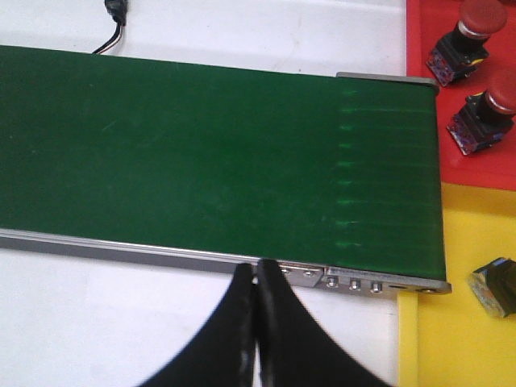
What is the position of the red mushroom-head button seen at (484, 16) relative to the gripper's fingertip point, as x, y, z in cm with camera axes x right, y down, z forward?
(18.0, -16.6, 20.2)

